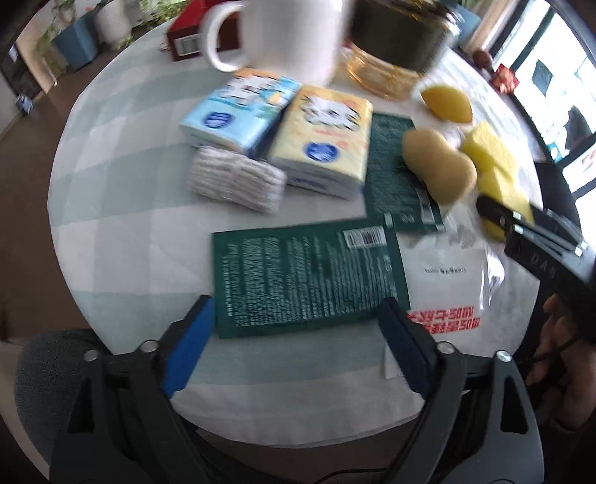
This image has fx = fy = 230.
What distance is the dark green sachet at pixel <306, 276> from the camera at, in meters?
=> 0.121 m from the camera.
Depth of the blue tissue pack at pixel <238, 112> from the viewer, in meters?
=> Maybe 0.123 m.
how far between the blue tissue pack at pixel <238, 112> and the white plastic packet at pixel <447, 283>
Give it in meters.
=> About 0.168 m apart.
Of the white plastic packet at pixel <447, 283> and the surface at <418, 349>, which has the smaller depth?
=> The surface at <418, 349> is in front.
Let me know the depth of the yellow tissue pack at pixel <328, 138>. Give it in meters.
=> Its depth is about 0.122 m.
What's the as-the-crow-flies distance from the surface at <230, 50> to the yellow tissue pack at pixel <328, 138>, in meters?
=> Looks like 0.184 m.
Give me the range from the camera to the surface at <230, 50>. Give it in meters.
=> Its depth is about 0.182 m.
